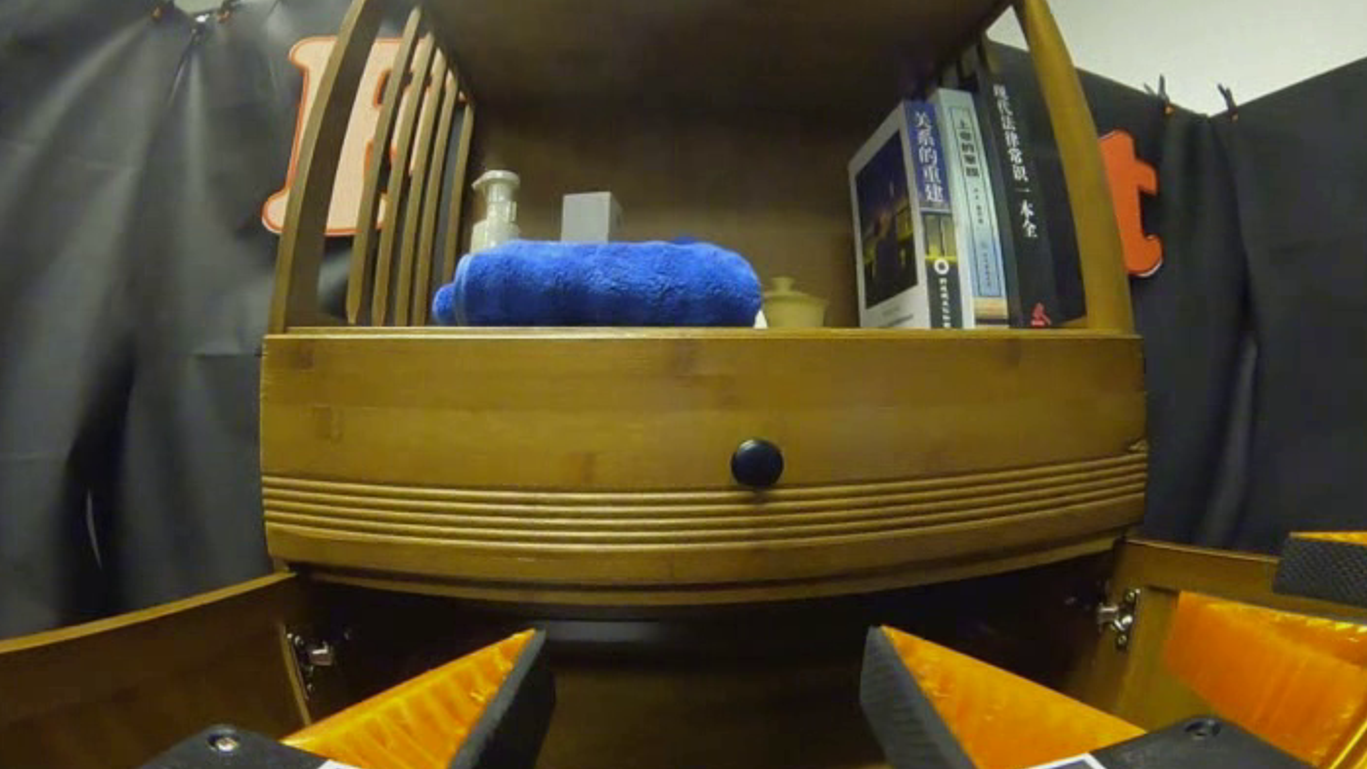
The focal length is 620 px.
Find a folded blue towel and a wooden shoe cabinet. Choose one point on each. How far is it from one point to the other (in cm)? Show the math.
Folded blue towel: pixel (597, 282), depth ~ 33.5 cm
Wooden shoe cabinet: pixel (706, 421), depth ~ 30.0 cm
Difference in the image plane ~ 10.0 cm
Depth difference = 33.5 - 30.0 = 3.5 cm
Total distance = sqrt(difference in the image plane**2 + depth difference**2) = sqrt(10.0**2 + 3.5**2) = 10.6 cm
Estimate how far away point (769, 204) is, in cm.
69.7
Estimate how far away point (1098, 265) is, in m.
0.36
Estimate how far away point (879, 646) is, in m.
0.14
